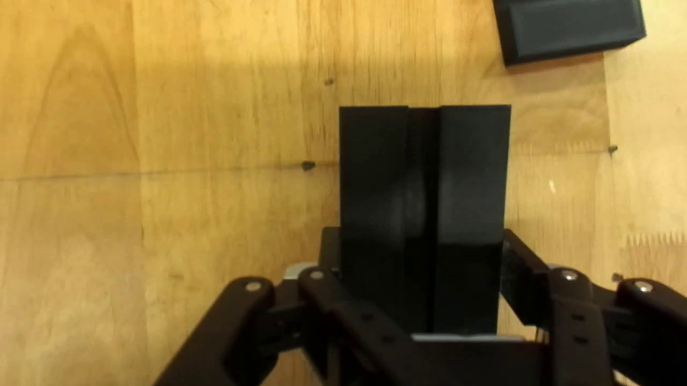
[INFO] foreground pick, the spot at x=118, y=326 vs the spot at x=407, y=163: the spot at x=407, y=163
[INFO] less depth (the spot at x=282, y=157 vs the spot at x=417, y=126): the spot at x=417, y=126
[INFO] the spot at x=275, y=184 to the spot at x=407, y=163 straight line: 6.8 cm
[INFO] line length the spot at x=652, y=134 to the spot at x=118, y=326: 27.6 cm
